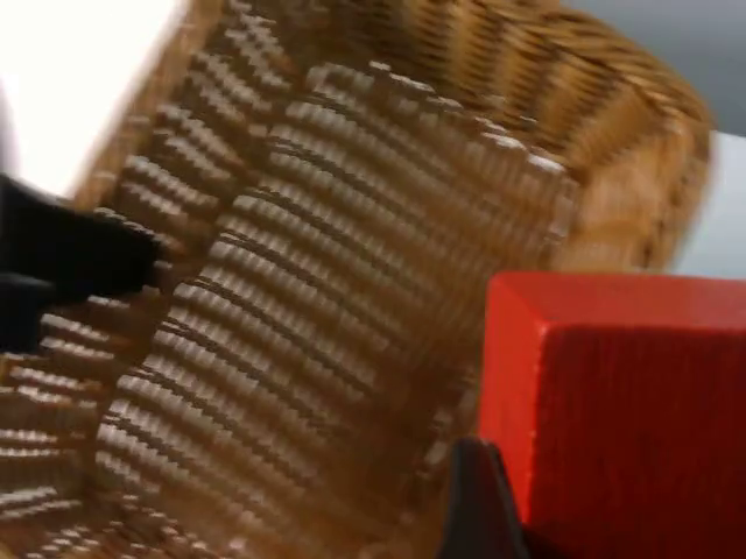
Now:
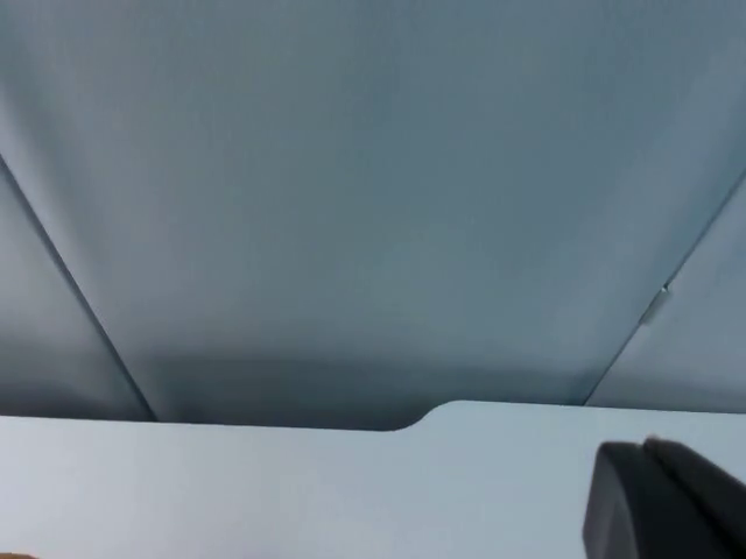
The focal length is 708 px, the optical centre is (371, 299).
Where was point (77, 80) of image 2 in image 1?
out of view
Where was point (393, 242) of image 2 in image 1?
out of view
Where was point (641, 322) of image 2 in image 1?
out of view
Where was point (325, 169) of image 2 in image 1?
out of view
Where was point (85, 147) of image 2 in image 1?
out of view
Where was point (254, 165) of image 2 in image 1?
out of view
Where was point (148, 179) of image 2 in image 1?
out of view
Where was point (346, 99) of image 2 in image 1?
out of view
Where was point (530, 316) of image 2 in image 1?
out of view
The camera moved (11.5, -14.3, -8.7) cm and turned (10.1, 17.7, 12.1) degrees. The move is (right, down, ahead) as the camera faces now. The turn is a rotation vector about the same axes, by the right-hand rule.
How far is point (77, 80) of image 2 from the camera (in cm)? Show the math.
In image 1: out of view, so can't triangulate
Depth ≈ 35.5 cm
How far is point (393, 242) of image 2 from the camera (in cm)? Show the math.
In image 1: out of view, so can't triangulate
Depth ≈ 45.0 cm
